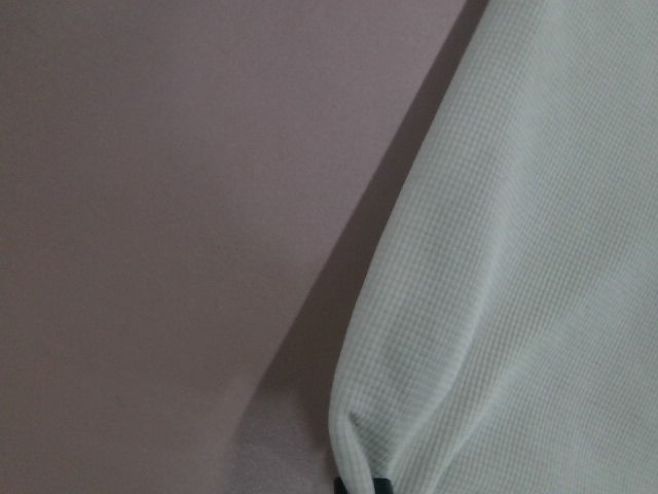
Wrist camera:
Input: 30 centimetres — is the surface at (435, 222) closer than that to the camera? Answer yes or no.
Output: Yes
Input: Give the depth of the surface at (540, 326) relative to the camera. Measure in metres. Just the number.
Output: 0.183
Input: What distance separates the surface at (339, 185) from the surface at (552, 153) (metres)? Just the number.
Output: 0.088
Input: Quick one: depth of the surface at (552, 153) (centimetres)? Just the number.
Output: 19.0
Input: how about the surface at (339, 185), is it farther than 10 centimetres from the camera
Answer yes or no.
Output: Yes
